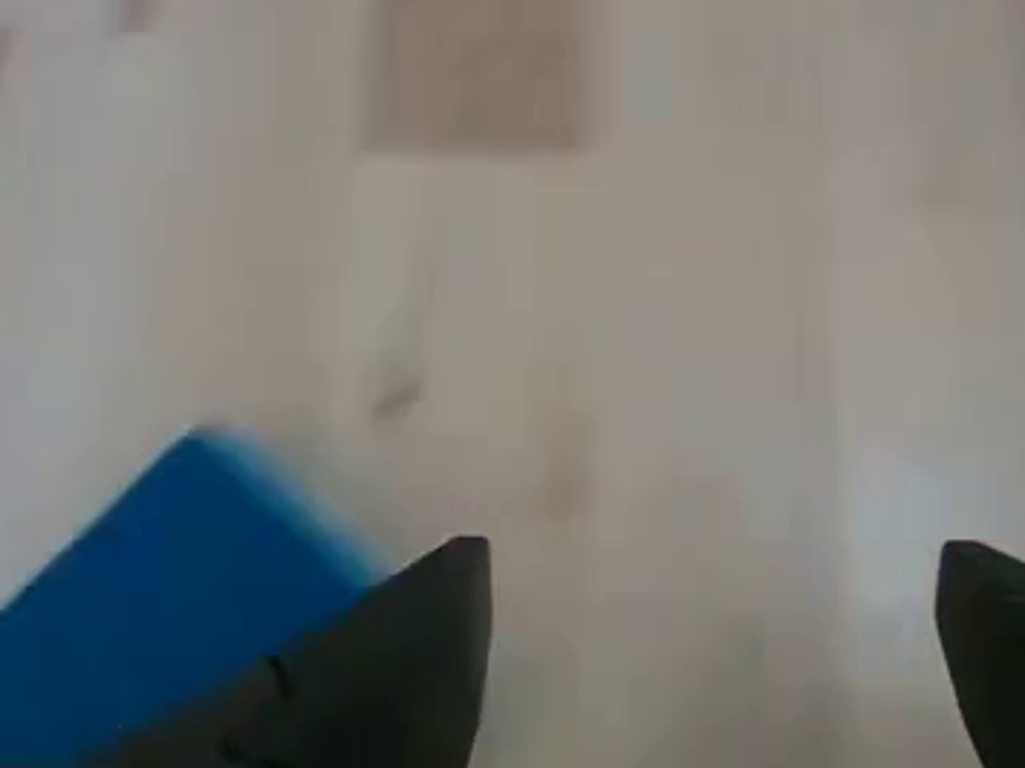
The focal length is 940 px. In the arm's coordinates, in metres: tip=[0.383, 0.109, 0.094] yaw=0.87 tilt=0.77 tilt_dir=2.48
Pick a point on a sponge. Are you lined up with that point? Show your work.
Sponge: at (111, 627)
Going straight down, the gripper lands at: (700, 661)
Gap right in the picture ≈ -0.102 m
Gap up in the picture ≈ 0.004 m
Picture right, in the arm's axes = (cos(yaw), sin(yaw)) = (cos(0.87), sin(0.87)) = (0.645, 0.764)
Picture up, in the arm's axes = (-sin(yaw), cos(yaw)) = (-0.764, 0.645)
Move = gap right × picture right + gap up × picture up = -0.102 × (0.645, 0.764) + 0.004 × (-0.764, 0.645) = (-0.069, -0.075) m
Goal = tip + move = (0.383, 0.109) + (-0.069, -0.075) = (0.314, 0.034) m
Length of the move = √((-0.069)² + (-0.075)²) = 0.102 m
Lined up (within 0.02 m)? 0.102 ≥ 0.02, so no
